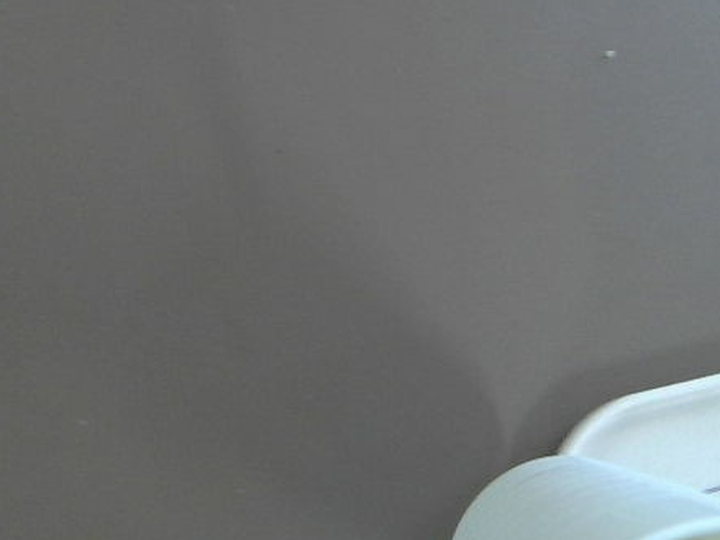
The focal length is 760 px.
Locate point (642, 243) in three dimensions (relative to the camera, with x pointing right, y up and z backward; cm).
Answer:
(7.8, 0.7, -20.7)

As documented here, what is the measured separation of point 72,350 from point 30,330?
12 mm

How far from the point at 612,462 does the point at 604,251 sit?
5.6 cm

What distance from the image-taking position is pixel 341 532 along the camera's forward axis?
0.20 m

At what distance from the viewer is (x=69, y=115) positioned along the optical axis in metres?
0.20

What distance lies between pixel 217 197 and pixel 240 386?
49 mm

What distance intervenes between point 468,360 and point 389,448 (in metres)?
0.03

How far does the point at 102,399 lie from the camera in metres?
0.20

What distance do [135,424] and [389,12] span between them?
0.422 ft

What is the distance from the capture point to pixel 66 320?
19.9 centimetres

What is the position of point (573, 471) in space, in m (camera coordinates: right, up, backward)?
(0.055, -0.052, -0.196)

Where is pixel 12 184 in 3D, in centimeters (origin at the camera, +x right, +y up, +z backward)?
(-9.0, 2.2, -20.2)

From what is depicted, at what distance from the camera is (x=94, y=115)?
0.20 m

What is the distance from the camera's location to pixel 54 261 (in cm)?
20.1

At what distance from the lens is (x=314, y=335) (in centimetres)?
20.1

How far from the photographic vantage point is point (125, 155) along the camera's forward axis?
0.20 m

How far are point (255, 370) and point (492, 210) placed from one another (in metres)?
0.08

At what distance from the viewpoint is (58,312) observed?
19.9cm
